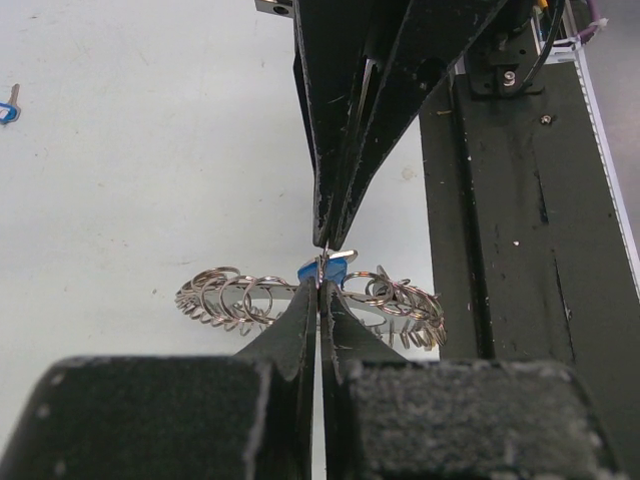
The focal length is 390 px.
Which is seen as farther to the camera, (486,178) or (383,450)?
(486,178)

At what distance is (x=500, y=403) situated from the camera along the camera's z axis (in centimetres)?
3.2

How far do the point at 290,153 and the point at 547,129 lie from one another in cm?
24.6

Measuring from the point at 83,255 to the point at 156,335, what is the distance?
0.374 feet

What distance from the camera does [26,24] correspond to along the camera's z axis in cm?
49.2

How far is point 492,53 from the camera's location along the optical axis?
0.392 metres

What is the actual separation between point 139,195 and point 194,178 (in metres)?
0.058

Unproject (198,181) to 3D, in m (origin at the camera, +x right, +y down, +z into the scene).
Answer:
(-0.121, -0.058, 0.390)

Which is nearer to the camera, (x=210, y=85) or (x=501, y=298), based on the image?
(x=501, y=298)

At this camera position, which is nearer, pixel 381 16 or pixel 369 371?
pixel 369 371

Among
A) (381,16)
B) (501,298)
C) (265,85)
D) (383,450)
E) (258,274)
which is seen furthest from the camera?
(265,85)

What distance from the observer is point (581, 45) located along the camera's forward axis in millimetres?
395

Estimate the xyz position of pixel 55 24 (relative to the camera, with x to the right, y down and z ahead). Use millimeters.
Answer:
(-330, -269, 488)

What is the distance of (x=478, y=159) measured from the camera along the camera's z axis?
364 millimetres

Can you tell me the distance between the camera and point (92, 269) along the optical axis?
368mm

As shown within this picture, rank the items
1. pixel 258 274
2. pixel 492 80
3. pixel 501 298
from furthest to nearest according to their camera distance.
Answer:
pixel 492 80 → pixel 258 274 → pixel 501 298

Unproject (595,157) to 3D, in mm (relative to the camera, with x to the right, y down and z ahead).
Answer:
(251, -75, 352)

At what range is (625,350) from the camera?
0.296m

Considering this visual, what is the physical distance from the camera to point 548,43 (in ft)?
1.148

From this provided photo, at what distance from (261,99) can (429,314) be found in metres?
0.311

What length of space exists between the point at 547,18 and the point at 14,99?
1.976 feet

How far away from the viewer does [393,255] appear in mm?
345

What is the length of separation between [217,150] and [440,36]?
1.102 feet
